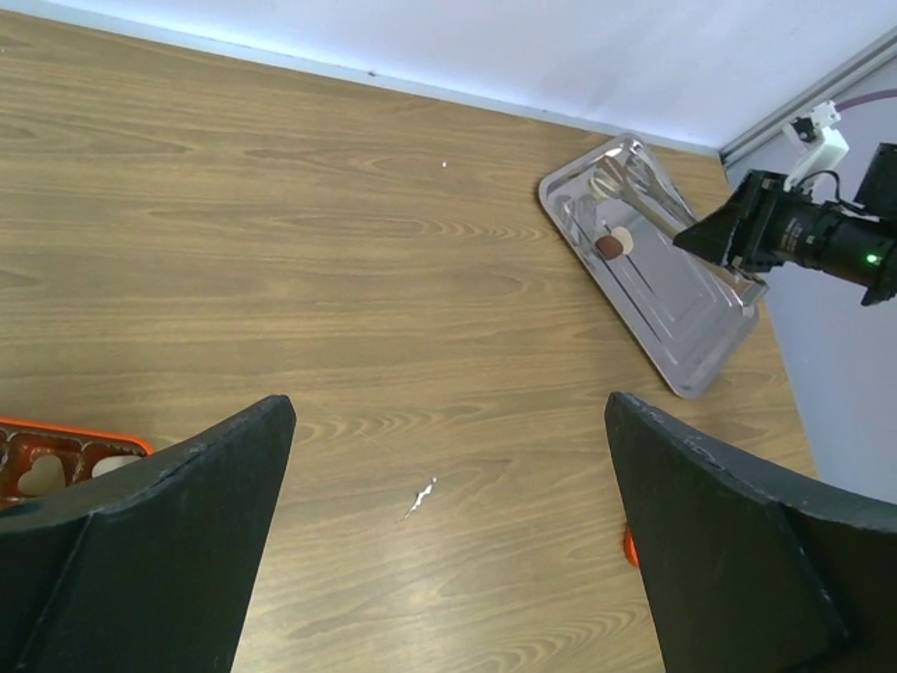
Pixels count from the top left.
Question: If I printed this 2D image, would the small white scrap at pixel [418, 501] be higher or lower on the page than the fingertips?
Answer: Lower.

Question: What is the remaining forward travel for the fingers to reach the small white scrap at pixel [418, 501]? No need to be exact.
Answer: 0.13 meters.

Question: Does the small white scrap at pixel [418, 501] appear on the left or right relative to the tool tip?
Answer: Left.

